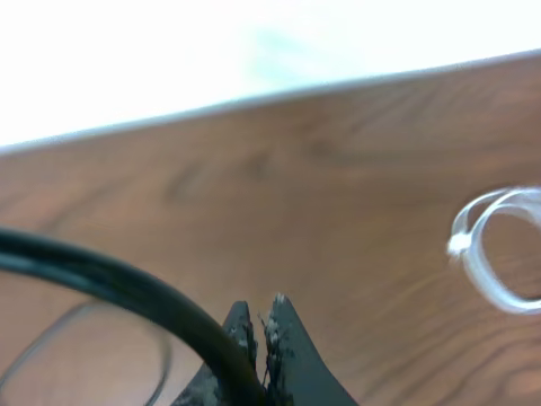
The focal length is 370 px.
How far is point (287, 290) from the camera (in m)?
0.37
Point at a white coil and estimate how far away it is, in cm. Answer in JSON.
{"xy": [529, 203], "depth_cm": 39.3}
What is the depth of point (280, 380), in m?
0.06
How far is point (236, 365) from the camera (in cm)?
6.2
